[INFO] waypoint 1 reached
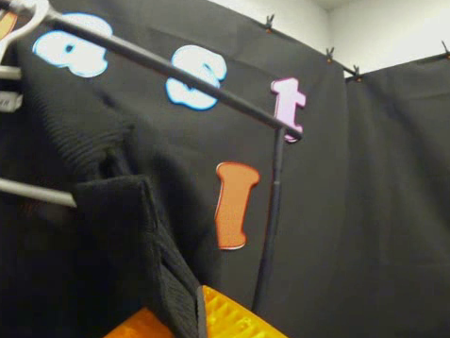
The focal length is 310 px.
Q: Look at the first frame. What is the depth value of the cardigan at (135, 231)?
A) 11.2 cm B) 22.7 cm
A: A
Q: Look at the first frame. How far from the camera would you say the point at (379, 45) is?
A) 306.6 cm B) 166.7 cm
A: B
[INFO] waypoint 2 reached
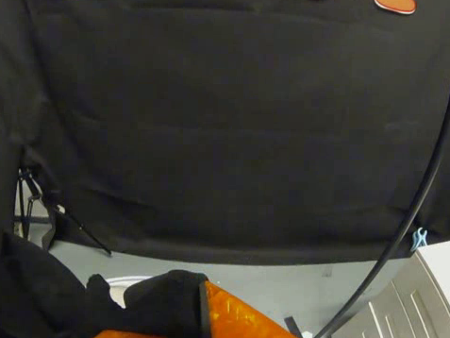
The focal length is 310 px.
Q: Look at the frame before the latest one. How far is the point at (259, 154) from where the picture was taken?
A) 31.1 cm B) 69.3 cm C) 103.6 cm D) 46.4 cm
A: C
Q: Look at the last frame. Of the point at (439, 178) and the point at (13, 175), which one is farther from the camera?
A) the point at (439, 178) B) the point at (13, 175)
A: A
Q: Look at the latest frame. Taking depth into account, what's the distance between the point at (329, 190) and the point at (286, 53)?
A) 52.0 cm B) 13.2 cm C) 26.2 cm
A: A
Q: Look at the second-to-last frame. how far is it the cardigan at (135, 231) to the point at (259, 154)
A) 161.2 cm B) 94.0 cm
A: B
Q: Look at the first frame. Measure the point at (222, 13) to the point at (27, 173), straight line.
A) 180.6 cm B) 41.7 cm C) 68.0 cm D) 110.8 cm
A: D
